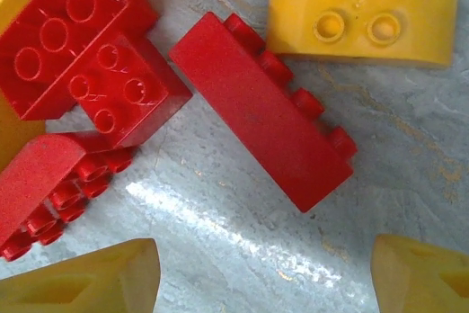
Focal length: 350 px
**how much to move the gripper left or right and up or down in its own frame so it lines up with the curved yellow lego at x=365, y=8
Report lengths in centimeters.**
3.0 right; 5.7 up

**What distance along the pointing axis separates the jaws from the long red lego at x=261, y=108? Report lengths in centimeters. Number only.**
2.4

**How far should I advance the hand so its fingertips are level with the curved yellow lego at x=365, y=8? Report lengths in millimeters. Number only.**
41

